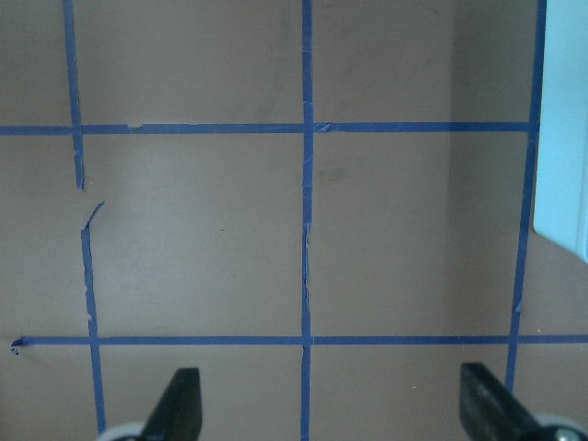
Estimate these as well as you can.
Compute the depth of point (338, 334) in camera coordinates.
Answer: Depth: 49.4 centimetres.
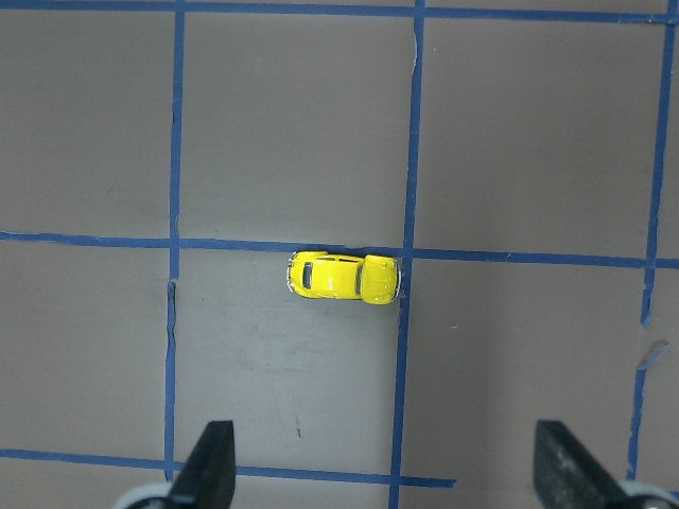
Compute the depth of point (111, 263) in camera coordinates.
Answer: Depth: 51.3 centimetres.
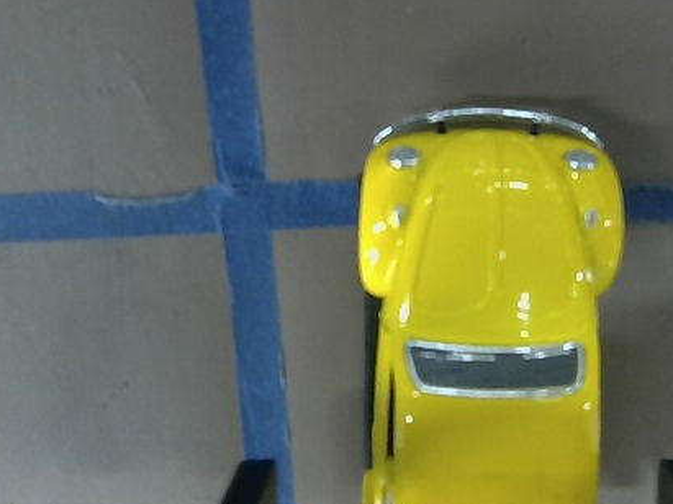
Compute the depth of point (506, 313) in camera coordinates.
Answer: Depth: 12.4 centimetres.
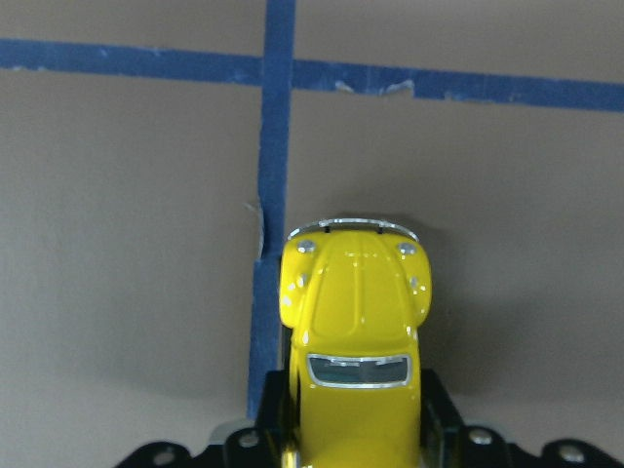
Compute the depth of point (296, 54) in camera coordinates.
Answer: Depth: 15.4 centimetres.
